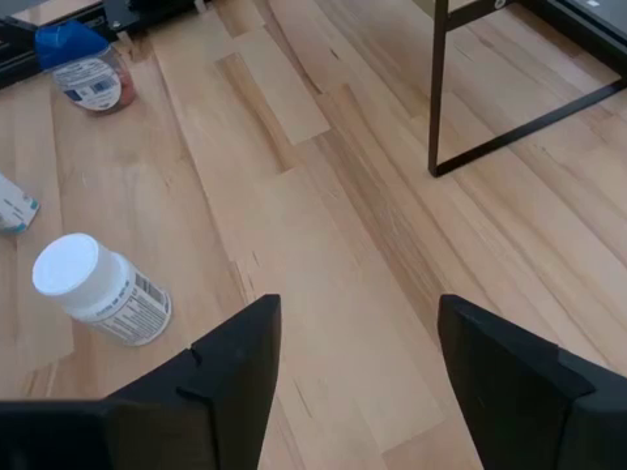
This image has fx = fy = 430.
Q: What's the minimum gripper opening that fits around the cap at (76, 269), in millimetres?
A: 48
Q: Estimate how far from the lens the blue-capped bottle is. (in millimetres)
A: 424
